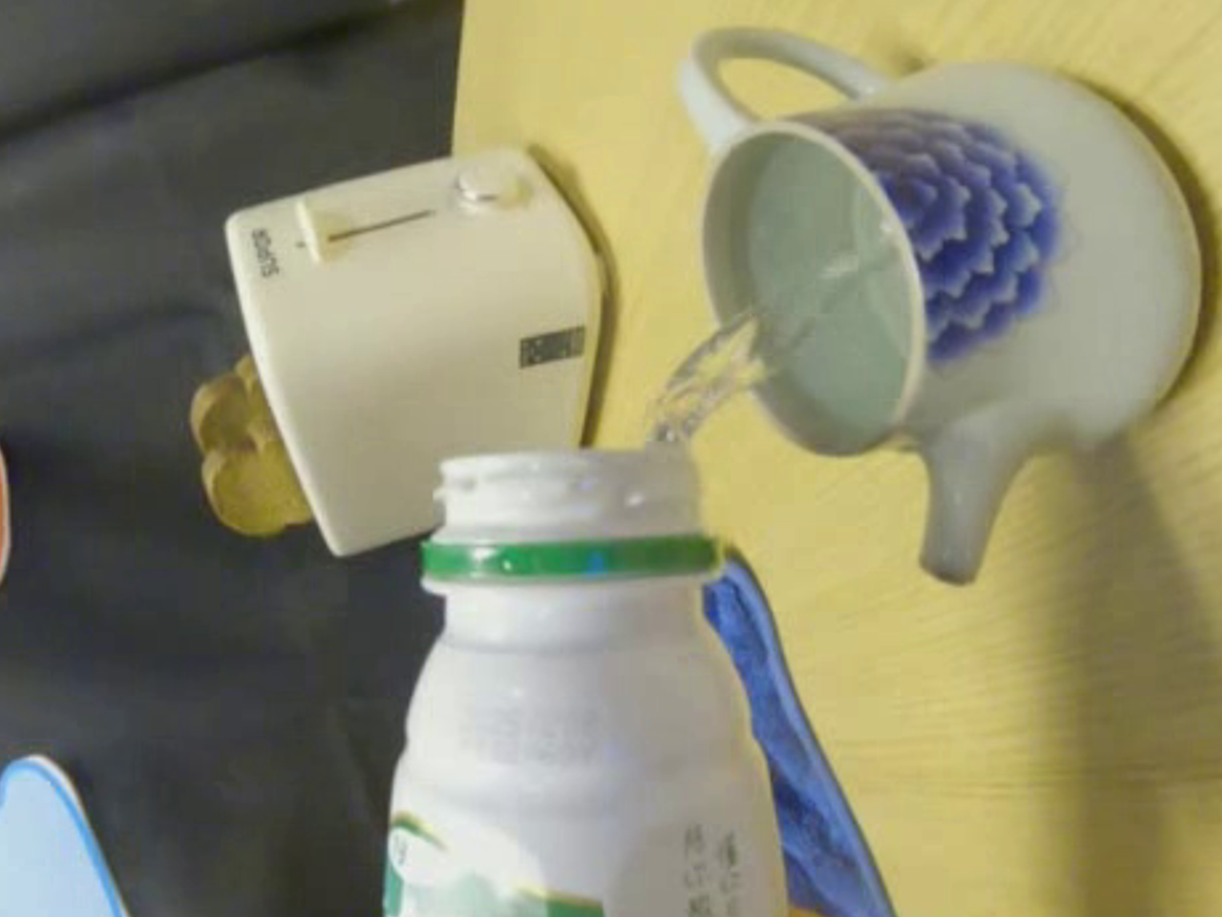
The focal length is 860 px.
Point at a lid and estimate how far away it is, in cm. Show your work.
Location: (567, 511)
Opposite edges: (446, 517), (698, 511)
Size in the image = sqrt((698 - 446)**2 + (517 - 511)**2) = 252 px
True size ~ 3.0 cm
Distance from the camera = focal length * true size / size in the image = 860 * 3.0 / 252 = 10.2 cm
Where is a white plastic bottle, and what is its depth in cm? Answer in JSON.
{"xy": [577, 843], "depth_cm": 9.1}
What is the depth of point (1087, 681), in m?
0.209
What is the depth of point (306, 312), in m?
0.349
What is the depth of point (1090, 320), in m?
0.126
